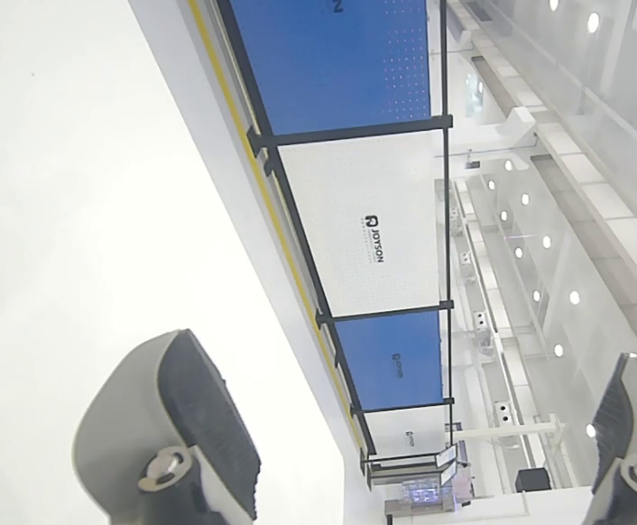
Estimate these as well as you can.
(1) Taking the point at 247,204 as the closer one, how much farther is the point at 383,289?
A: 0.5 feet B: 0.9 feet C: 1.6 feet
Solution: C
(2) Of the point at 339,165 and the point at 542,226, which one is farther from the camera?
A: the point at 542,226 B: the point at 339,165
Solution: A
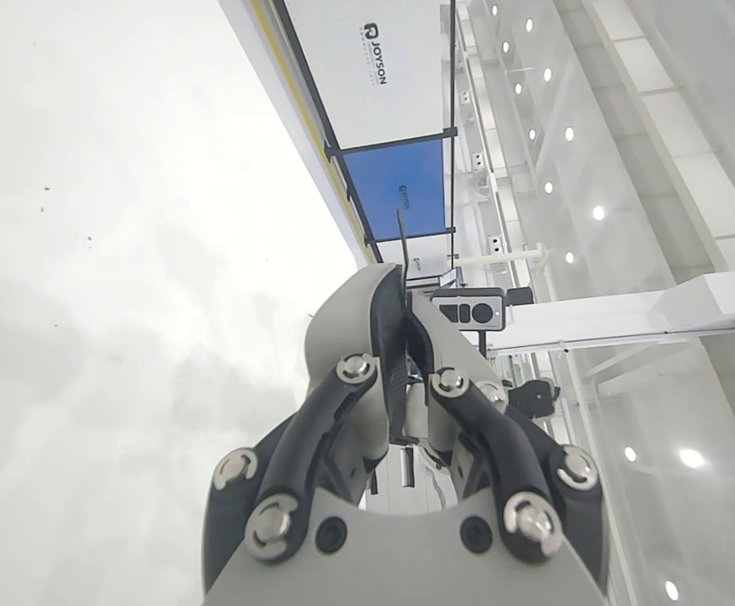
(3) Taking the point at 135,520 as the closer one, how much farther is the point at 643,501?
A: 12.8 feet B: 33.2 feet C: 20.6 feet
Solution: A
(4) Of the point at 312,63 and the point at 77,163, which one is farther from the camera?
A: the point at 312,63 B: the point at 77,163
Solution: A
